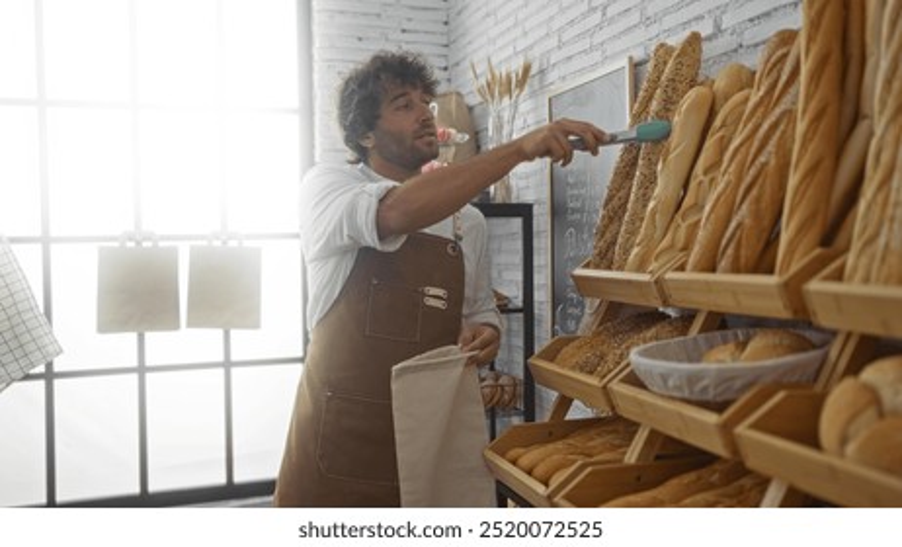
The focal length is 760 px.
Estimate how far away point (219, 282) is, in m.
2.914
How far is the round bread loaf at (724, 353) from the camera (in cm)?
95.8
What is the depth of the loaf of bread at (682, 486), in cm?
102.1
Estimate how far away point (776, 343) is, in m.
0.913
